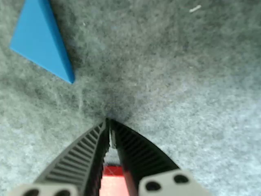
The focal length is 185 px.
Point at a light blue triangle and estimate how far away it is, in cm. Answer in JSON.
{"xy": [41, 38], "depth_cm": 8.5}
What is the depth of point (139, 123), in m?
0.115
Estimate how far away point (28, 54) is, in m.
0.089
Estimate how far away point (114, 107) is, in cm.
11.1
